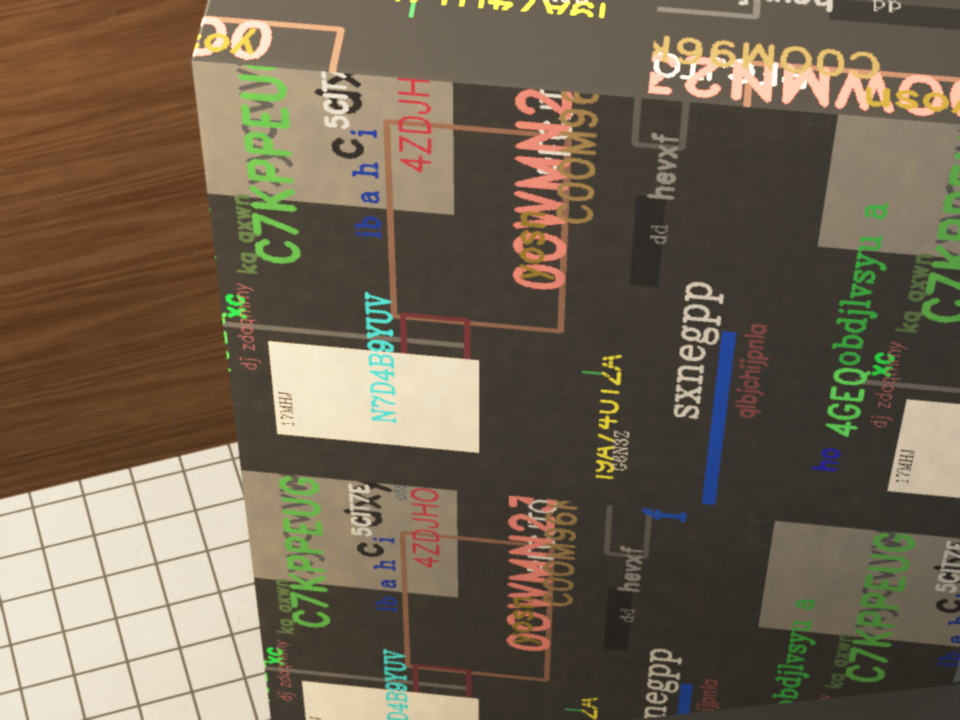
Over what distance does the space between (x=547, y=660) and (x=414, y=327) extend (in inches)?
5.89

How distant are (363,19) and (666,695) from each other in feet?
0.848

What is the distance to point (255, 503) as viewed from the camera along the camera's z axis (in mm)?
693

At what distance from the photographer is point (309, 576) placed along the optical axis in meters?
0.717

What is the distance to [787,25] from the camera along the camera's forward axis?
0.570 metres

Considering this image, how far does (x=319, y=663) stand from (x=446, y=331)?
6.44 inches

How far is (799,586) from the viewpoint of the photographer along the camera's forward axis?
0.693 meters

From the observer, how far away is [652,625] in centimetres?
71.6

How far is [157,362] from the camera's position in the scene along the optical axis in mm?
1052

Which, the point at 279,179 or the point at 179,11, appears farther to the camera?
the point at 179,11

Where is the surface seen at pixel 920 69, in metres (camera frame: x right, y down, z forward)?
(0.097, -0.064, 0.562)

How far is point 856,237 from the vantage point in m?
0.583

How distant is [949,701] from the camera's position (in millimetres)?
622

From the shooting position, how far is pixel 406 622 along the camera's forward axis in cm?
73.0

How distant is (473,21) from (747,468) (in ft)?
0.496

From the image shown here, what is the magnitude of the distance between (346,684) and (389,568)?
6.5cm

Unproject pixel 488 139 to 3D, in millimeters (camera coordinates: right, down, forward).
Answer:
(2, -50, 573)

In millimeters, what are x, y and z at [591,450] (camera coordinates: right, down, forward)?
(29, 23, 657)

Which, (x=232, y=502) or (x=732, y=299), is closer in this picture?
(x=732, y=299)

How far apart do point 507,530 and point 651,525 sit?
40mm

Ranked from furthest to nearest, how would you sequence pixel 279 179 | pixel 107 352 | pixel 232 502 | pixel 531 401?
pixel 107 352 → pixel 232 502 → pixel 531 401 → pixel 279 179

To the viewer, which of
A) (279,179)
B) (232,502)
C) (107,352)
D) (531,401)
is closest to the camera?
(279,179)

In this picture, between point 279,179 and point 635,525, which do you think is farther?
point 635,525
